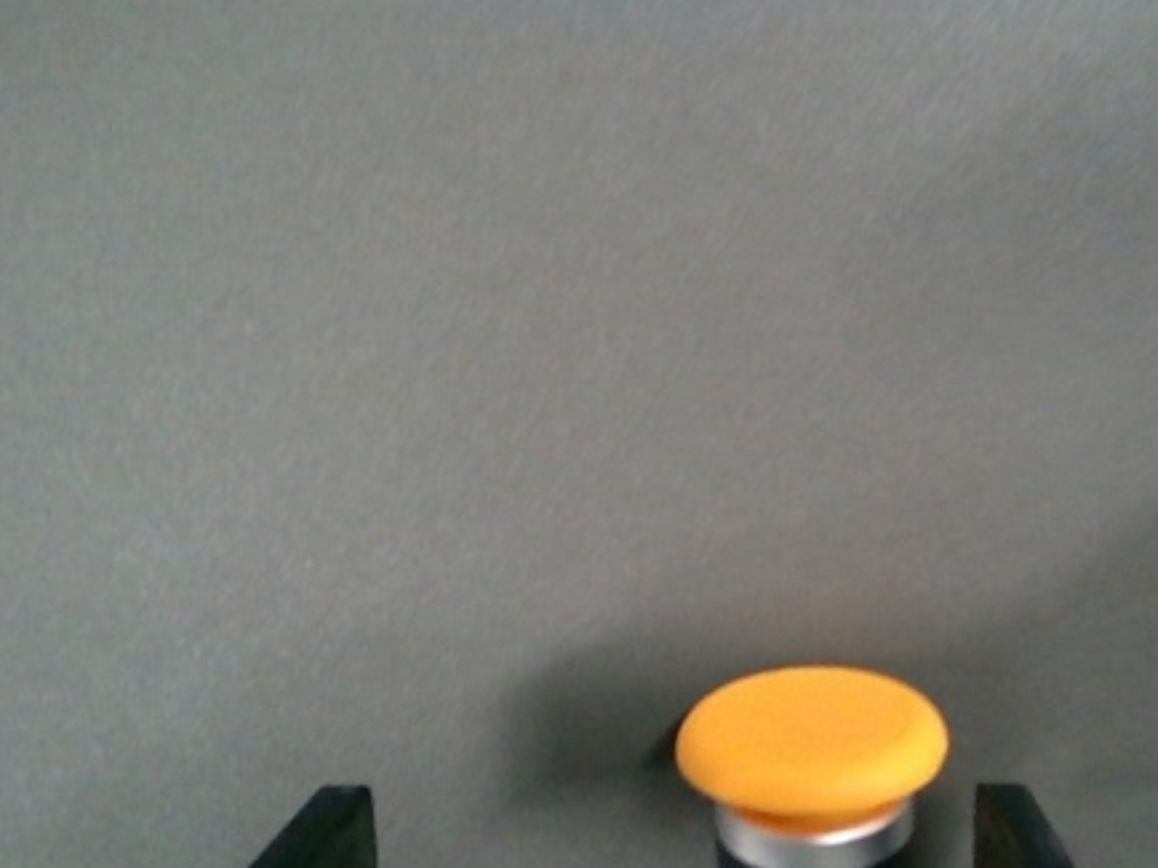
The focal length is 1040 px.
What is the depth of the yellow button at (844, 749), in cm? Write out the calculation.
Actual span ≈ 3.9 cm
Opposite edges: (676, 749), (945, 749)
Span in pixels = 945 - 676 = 269 px
Distance = focal length · actual span / span in pixels = 1040 · 3.9 / 269 = 15.1 cm
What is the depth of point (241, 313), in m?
0.168
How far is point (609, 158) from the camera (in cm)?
16.3
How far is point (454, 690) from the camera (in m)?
0.174
